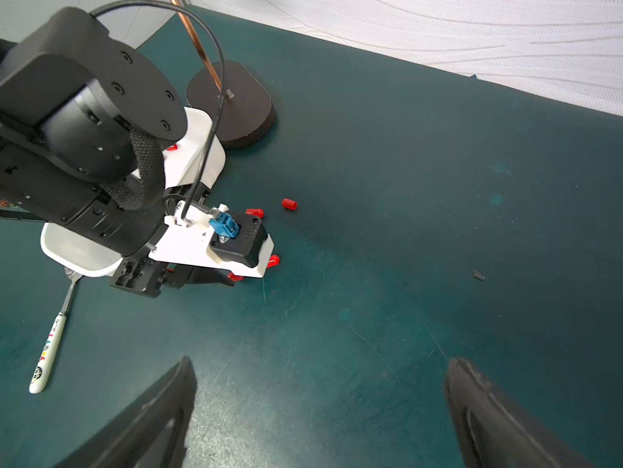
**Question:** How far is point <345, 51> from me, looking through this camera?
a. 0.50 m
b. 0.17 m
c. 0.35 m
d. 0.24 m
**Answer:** a

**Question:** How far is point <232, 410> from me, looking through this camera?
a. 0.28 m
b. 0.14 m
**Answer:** a

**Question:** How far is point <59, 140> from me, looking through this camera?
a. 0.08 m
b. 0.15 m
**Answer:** b

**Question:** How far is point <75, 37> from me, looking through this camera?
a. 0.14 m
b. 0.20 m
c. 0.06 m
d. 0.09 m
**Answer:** a

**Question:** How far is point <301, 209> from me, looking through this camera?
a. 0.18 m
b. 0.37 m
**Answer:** b

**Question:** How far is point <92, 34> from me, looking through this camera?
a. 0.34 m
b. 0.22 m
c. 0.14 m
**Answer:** c

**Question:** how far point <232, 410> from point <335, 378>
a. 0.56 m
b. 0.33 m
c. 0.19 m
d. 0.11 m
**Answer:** d

